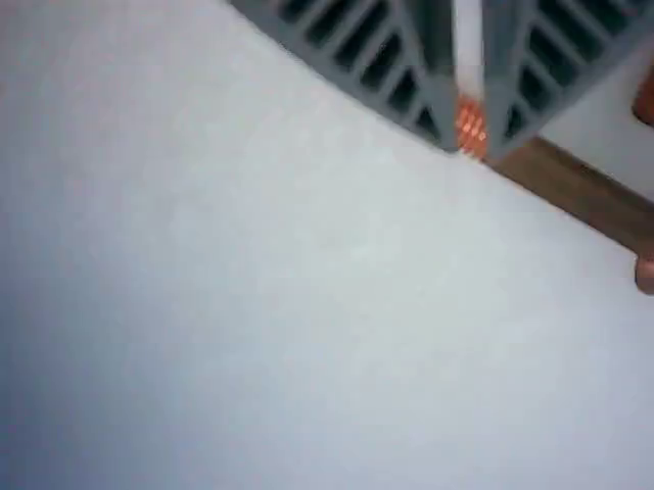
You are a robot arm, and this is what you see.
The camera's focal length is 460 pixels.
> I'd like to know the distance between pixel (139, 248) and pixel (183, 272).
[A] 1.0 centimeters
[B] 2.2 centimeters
B
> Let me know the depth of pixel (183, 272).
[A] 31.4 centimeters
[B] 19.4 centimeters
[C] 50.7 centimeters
B
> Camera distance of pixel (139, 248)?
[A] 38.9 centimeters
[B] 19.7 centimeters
B
